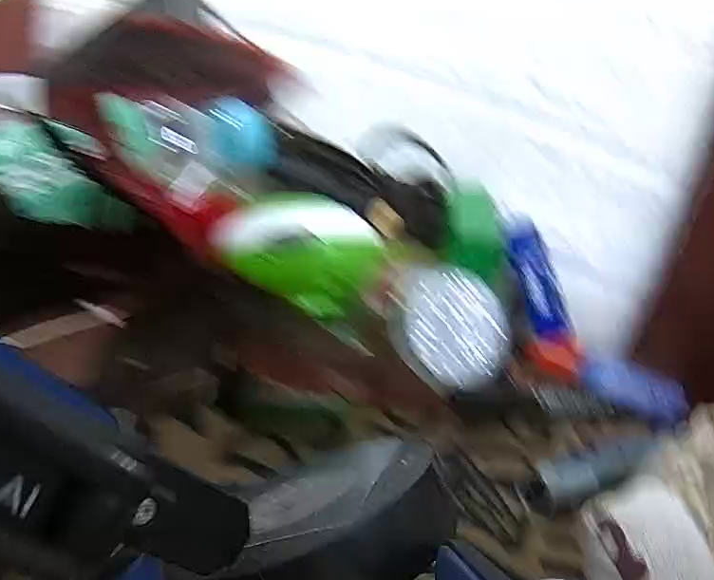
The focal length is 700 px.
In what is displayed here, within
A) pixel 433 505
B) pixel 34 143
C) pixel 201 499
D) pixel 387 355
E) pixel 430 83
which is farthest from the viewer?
pixel 430 83

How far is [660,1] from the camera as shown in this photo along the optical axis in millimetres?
352

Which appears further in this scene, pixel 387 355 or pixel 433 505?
pixel 387 355

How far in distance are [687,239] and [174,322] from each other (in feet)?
0.949

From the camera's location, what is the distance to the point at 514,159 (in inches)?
16.25

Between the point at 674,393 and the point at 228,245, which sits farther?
the point at 674,393

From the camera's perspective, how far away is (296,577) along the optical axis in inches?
5.19

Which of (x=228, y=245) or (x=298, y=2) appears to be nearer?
(x=228, y=245)

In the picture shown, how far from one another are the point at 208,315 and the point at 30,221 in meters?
0.065

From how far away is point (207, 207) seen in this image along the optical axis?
26.4 cm

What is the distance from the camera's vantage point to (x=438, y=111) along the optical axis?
422mm

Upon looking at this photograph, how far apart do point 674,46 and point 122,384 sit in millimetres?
338

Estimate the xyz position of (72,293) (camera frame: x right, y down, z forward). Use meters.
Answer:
(-0.096, 0.000, 0.227)

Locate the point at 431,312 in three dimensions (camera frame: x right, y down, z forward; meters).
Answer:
(0.026, 0.008, 0.245)

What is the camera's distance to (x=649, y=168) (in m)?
0.381

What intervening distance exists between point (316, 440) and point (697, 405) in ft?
0.845

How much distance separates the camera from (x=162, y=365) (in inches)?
8.09

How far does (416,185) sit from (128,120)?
0.520ft

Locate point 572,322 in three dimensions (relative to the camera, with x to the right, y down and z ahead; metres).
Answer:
(0.132, 0.017, 0.423)

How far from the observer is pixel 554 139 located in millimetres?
399

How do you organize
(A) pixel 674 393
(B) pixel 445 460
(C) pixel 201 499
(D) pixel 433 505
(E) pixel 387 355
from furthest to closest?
1. (A) pixel 674 393
2. (B) pixel 445 460
3. (E) pixel 387 355
4. (D) pixel 433 505
5. (C) pixel 201 499

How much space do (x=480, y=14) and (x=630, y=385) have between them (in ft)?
0.743

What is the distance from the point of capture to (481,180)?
0.423 m
